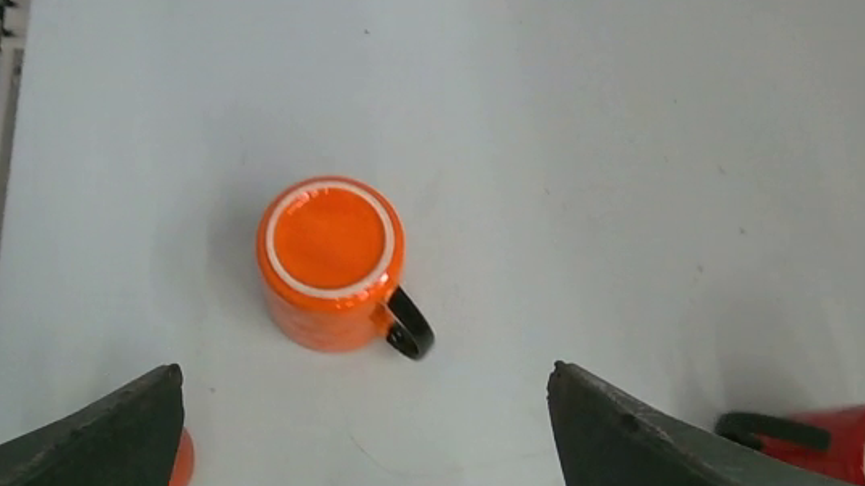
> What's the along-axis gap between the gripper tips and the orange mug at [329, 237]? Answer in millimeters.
The orange mug at [329, 237] lies ahead of the gripper tips, along the gripper axis, by 167mm.
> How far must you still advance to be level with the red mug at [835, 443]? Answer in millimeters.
Along the gripper's pointing direction, the red mug at [835, 443] lies ahead of the fingertips by 71mm.
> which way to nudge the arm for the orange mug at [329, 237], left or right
With the gripper as reference, the orange mug at [329, 237] sits to the left.
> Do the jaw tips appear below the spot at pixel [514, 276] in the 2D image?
Yes.
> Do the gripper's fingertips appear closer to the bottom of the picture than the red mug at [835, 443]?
No.
